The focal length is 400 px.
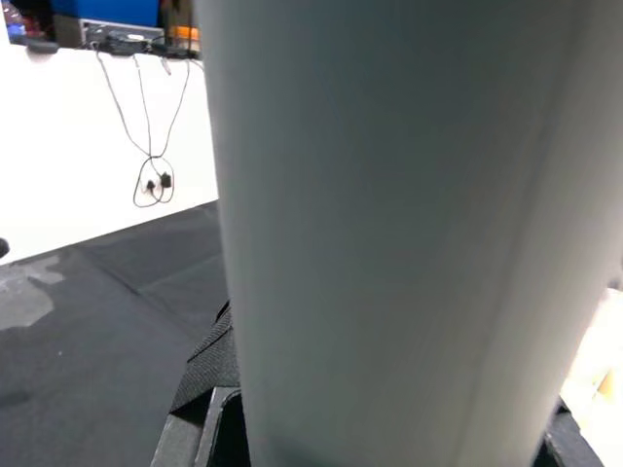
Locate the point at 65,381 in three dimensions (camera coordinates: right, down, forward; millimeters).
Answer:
(-227, 144, 363)

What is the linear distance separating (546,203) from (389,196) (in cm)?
1.7

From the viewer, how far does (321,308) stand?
0.164 feet

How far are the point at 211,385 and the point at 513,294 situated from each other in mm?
50

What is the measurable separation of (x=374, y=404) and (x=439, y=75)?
0.043 metres

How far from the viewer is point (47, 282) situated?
0.483 m

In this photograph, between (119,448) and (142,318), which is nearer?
(119,448)

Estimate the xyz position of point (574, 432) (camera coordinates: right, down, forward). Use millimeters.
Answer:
(43, 33, 64)

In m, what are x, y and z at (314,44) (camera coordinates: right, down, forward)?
(0.000, -0.018, 0.039)

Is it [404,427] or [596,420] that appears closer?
[404,427]

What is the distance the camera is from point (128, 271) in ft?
1.741

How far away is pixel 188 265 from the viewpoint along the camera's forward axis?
567mm

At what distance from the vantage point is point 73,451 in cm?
30.7

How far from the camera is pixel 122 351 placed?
406mm

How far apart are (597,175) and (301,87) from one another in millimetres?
33

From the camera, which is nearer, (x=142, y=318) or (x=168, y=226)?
(x=142, y=318)

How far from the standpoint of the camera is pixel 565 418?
0.065 metres

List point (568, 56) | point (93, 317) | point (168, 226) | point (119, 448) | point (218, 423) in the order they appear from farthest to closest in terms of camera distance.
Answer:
point (168, 226) > point (93, 317) > point (119, 448) > point (218, 423) > point (568, 56)

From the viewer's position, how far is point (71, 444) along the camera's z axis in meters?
0.313

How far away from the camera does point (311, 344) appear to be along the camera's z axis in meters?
0.052

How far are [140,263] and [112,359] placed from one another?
0.183 meters

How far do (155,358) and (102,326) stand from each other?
0.081 meters

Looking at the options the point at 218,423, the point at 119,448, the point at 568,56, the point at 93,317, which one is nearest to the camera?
the point at 568,56
